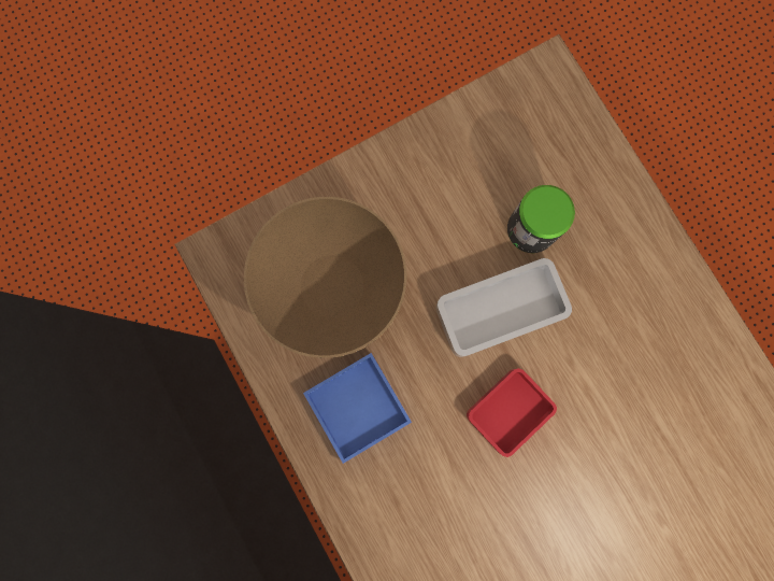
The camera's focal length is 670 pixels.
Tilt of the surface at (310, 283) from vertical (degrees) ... 90°
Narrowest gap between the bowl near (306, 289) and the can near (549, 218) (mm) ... 164 mm
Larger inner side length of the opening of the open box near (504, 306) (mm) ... 159 mm
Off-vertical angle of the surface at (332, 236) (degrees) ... 48°
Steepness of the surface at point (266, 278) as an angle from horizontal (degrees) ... 56°
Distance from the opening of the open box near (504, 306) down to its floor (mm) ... 34 mm
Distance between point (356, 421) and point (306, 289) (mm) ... 205 mm
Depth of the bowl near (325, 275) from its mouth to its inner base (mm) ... 96 mm
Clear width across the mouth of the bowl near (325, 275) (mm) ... 212 mm
